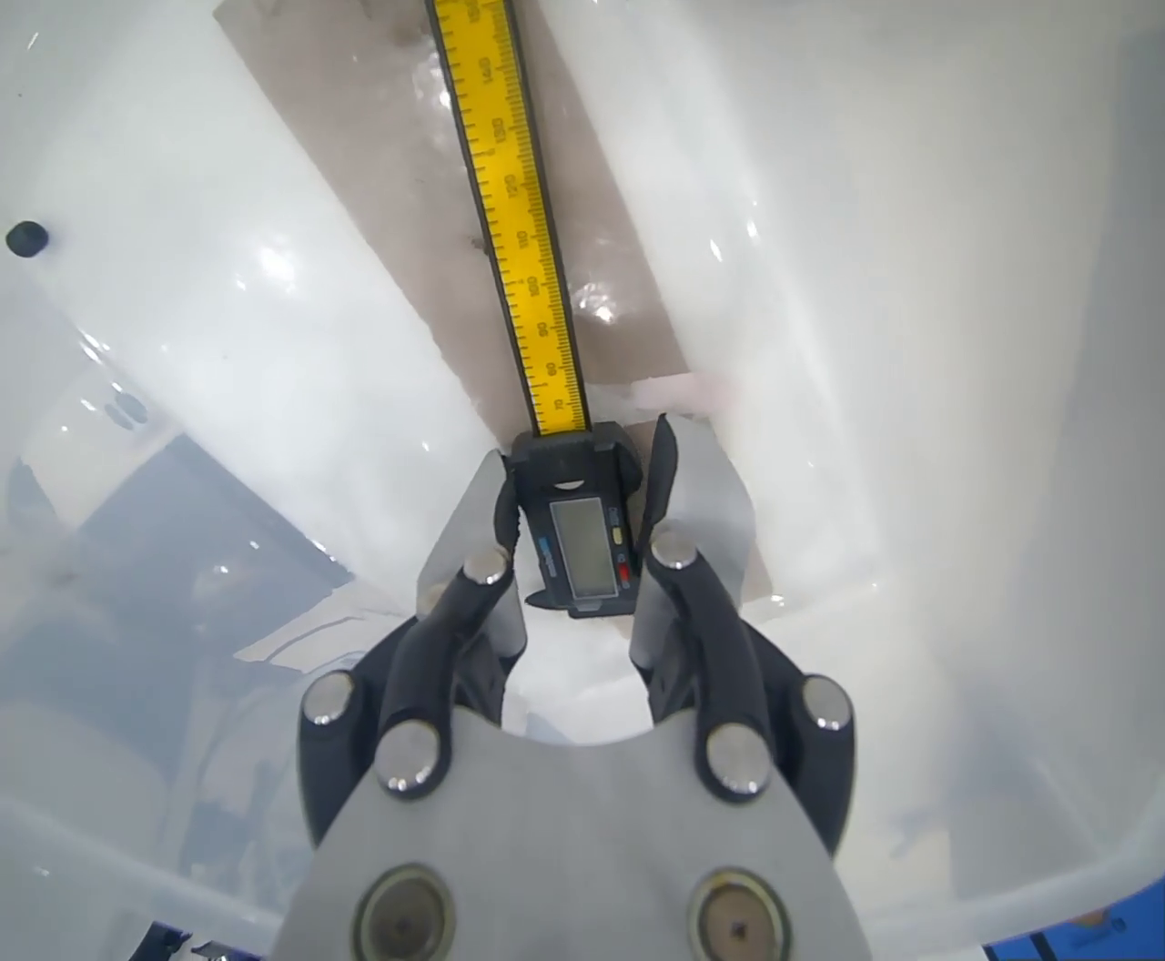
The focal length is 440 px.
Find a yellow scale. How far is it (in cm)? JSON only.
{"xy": [514, 209], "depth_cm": 9.2}
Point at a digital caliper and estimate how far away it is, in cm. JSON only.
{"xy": [583, 547], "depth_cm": 12.8}
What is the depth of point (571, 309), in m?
0.105
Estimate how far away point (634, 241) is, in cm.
10.2
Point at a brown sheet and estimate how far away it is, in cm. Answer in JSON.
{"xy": [366, 183], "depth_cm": 9.6}
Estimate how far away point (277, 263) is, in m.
0.104
